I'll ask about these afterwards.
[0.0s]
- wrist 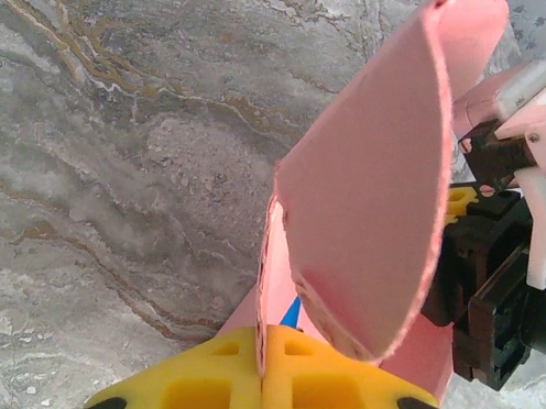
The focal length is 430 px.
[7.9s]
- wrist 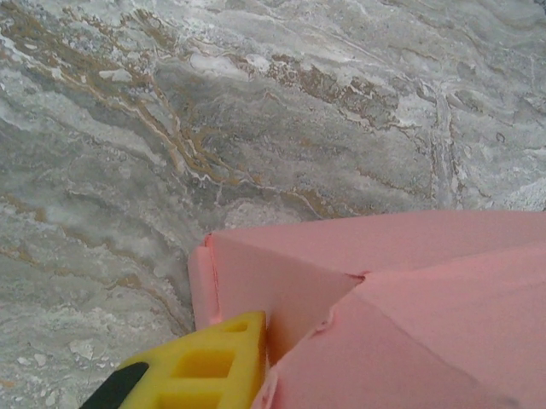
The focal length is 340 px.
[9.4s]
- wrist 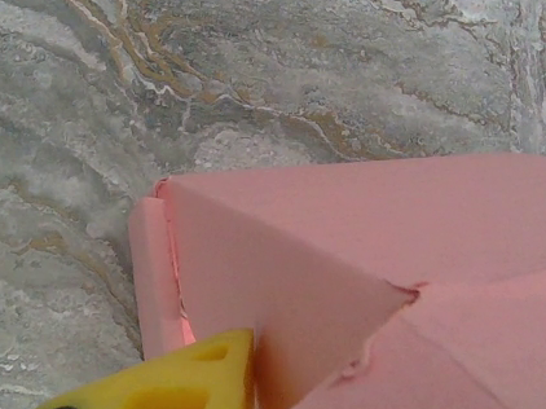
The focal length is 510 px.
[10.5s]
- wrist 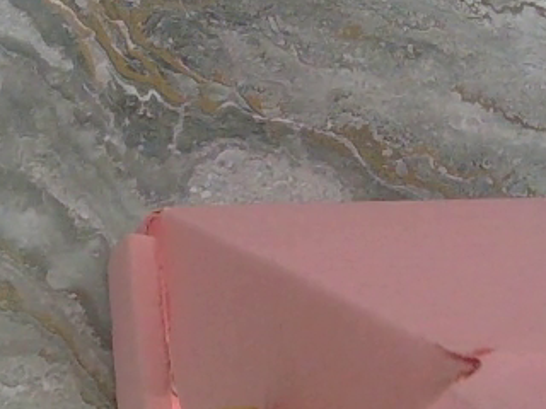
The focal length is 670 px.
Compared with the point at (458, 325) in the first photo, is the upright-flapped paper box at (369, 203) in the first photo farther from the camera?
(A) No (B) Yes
A
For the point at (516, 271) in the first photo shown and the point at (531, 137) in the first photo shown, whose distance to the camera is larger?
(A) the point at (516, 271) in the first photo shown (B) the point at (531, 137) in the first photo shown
A
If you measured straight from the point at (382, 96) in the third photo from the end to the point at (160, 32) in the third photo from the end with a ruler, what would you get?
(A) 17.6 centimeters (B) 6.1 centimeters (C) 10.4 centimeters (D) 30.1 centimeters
A
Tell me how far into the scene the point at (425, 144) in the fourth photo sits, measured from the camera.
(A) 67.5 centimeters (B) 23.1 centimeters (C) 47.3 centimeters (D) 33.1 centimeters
B
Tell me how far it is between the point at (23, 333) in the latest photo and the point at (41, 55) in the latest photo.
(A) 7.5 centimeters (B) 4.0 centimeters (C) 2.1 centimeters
A
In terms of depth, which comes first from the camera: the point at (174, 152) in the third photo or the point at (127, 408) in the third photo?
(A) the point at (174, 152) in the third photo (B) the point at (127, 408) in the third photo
B
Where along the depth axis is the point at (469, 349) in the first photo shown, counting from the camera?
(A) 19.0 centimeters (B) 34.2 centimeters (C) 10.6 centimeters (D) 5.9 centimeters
A
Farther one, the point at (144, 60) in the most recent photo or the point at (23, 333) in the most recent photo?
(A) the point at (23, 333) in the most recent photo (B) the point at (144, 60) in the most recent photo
B
